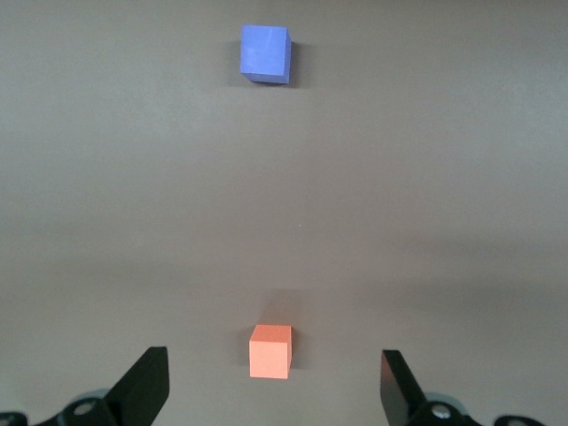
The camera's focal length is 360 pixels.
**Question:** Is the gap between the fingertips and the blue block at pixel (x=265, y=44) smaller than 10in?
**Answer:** no

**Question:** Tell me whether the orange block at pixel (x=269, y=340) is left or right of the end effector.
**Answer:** Easy: left.

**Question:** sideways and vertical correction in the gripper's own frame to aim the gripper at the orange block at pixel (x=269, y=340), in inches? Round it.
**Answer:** The gripper should go 1in left and 7in down.

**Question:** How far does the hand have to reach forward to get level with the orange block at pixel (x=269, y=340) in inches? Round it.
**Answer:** Estimated 15in.

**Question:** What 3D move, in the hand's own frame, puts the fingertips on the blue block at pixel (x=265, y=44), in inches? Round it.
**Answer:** Move 1in left, 10in up and 14in forward.

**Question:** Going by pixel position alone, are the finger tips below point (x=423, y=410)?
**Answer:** No.

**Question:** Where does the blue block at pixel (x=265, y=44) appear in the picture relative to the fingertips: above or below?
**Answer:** The blue block at pixel (x=265, y=44) appears above the fingertips in the picture.

